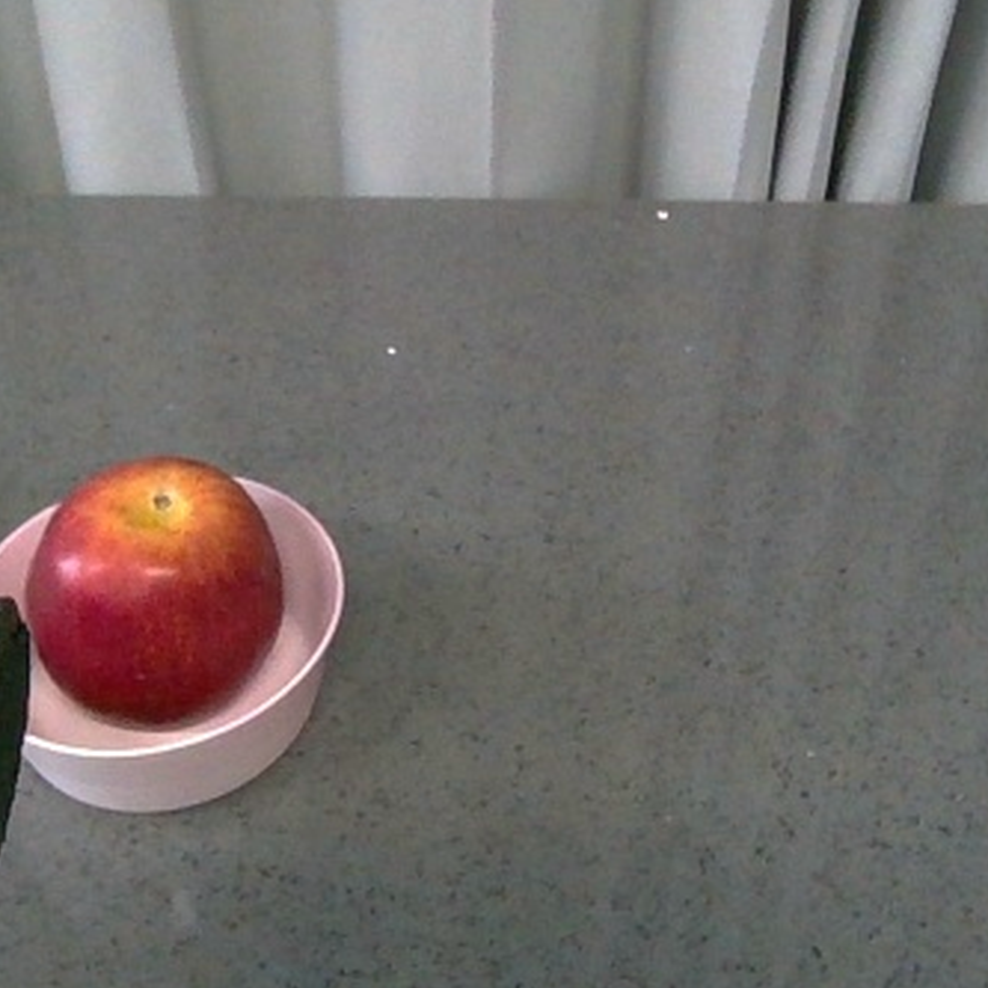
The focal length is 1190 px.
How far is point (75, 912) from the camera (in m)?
0.332
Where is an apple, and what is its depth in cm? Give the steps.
Pixel: (152, 588)
Endpoints: (112, 466), (195, 714)
Size in the image = √((195 − 112)² + (714 − 466)²) = 262 px
Physical size ≈ 7.9 cm
Distance = focal length × physical size ÷ size in the image = 1190 × 7.9 ÷ 262 = 35.9 cm
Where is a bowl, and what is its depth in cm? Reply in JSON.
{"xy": [111, 766], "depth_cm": 33.9}
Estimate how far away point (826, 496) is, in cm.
48.2
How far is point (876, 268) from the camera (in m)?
0.649
